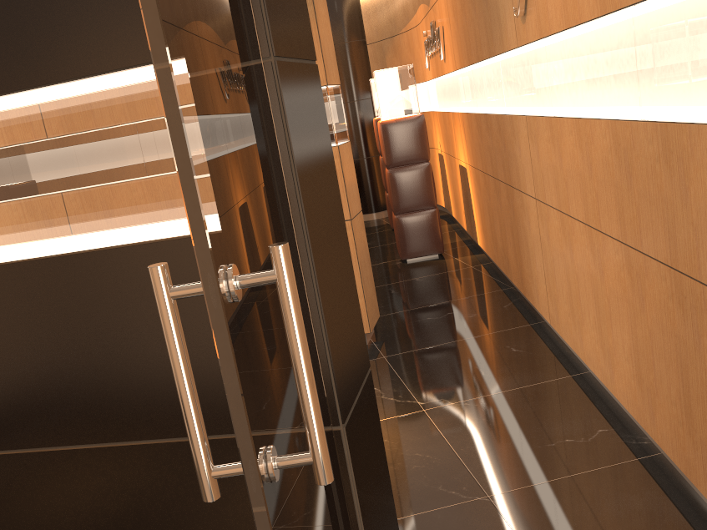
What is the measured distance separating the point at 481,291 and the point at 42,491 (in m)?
4.69

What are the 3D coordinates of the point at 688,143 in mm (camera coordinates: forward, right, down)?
(2358, 1050, -382)

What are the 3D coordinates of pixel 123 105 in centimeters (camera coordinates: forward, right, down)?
(171, -53, -37)

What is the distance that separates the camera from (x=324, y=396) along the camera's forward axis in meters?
1.74

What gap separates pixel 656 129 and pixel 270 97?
5.11ft

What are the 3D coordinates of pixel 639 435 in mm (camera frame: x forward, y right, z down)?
(3428, 1316, 783)

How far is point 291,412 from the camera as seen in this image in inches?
47.3

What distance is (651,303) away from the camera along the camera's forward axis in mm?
2915

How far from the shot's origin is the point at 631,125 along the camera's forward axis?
111 inches

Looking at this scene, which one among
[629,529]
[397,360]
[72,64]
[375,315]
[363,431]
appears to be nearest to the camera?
[72,64]

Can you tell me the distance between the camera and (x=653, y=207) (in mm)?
2727

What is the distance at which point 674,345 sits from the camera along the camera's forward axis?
2.74 meters

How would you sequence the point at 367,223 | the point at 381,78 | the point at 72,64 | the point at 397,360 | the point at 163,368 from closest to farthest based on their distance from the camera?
the point at 72,64 < the point at 163,368 < the point at 397,360 < the point at 381,78 < the point at 367,223

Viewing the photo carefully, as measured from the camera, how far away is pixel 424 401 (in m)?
4.21

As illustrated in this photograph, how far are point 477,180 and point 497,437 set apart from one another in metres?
3.79

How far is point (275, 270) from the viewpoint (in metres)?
0.89

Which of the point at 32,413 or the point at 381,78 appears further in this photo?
the point at 381,78

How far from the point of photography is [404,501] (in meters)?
3.20

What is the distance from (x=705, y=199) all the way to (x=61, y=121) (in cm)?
186

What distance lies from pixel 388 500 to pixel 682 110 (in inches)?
59.9

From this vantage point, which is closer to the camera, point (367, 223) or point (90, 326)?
point (90, 326)

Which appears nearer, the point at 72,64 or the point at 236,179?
the point at 236,179

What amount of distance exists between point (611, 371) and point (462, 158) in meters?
4.46
